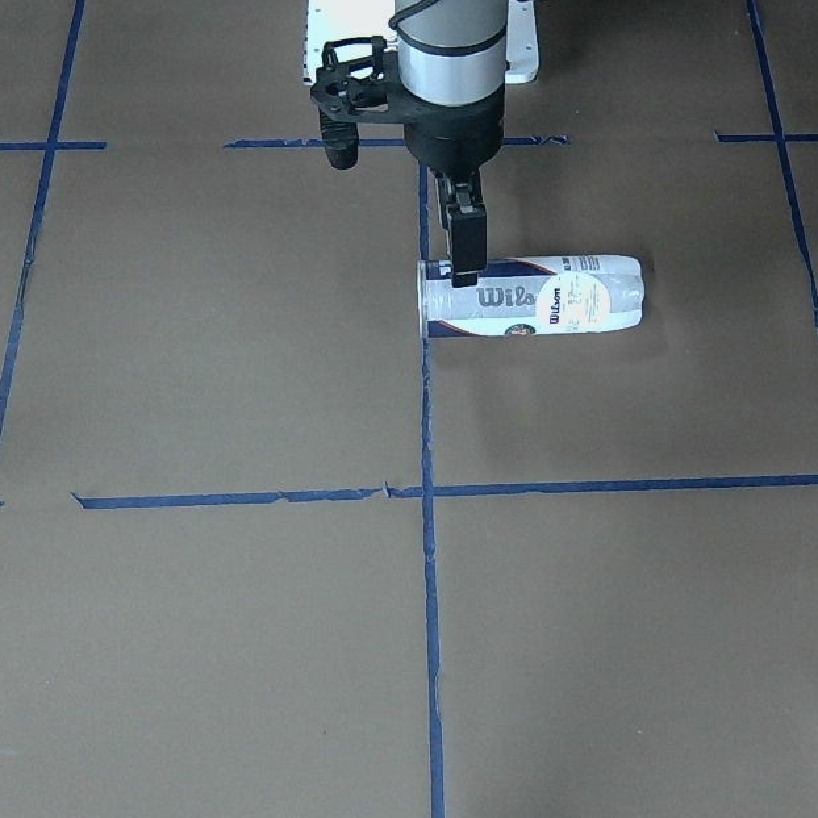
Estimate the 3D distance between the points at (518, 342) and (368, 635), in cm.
31.1
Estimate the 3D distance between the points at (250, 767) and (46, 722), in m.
0.172
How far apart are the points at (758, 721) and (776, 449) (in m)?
0.250
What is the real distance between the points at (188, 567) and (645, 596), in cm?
40.3
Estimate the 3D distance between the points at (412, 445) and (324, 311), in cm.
16.9
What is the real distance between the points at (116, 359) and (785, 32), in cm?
83.8
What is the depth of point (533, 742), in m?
0.748
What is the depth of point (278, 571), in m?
0.797
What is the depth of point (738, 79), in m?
1.057
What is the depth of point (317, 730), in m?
0.750
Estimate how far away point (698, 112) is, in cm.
102.5
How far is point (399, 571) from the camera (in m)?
0.806
